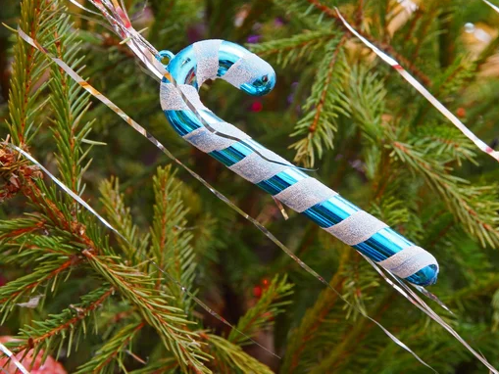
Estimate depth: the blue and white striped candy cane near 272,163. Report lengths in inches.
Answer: 12 in
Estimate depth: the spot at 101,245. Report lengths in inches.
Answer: 13 in
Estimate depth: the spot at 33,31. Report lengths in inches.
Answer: 12 in
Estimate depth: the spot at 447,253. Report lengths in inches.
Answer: 16 in
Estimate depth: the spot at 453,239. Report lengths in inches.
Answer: 15 in
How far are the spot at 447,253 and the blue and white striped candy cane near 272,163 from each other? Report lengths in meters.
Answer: 0.13 m
